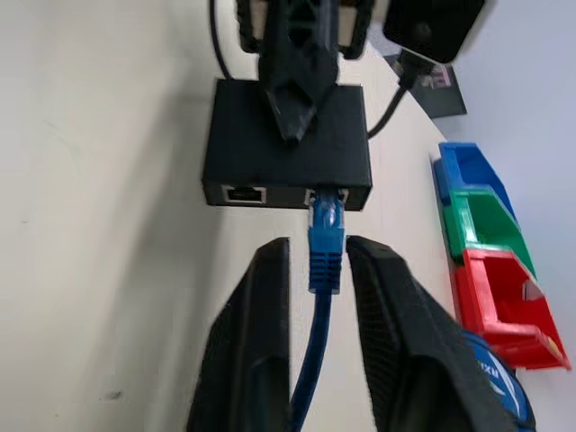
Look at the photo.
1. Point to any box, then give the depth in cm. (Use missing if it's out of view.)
286,147, 11 centimeters
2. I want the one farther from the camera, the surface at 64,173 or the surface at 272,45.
The surface at 64,173
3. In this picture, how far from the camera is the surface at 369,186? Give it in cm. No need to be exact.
11 centimeters
